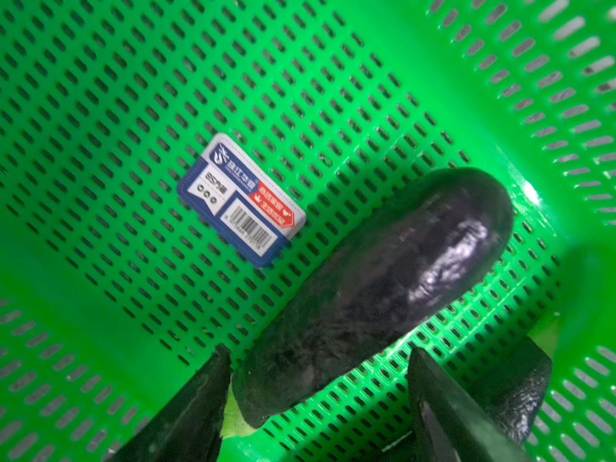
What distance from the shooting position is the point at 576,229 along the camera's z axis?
123 mm

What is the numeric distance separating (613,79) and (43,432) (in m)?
0.235

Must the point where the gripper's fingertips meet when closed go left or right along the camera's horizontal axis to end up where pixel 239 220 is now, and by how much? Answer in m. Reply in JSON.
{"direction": "left", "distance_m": 0.037}

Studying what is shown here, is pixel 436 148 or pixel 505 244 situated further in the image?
pixel 436 148

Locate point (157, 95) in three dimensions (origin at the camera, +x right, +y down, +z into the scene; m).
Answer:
(-0.069, -0.059, 0.121)

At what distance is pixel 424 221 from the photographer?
8.7cm

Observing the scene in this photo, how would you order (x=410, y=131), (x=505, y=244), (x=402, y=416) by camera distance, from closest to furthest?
(x=505, y=244), (x=410, y=131), (x=402, y=416)

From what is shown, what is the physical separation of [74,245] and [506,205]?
7.46 inches

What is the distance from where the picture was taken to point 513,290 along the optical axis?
13.1cm

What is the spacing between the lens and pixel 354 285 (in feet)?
0.306

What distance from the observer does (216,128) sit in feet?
0.400

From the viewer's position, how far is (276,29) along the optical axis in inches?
4.52

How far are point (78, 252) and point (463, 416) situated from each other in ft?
0.560

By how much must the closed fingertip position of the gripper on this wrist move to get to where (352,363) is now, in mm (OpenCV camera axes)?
(12, 0, 2)

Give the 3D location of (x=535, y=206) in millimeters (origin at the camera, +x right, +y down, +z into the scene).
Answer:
(114, -12, 123)

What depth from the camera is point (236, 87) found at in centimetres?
12.0

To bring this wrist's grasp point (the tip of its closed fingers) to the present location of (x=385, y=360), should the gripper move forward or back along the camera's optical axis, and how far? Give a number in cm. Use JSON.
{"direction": "forward", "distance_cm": 4.2}

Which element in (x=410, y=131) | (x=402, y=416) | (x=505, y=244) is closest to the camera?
(x=505, y=244)

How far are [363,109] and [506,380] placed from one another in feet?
0.451

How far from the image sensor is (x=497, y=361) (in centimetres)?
13.7

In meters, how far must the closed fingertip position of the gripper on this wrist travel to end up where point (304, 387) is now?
0.014

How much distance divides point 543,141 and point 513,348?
0.318 ft

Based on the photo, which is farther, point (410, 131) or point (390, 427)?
point (390, 427)

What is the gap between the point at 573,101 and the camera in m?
0.091

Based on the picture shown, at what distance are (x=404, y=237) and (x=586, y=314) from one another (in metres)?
0.124

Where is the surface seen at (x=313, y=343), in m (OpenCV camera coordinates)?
(0.002, 0.040, 0.100)

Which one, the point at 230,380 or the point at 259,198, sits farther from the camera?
the point at 259,198
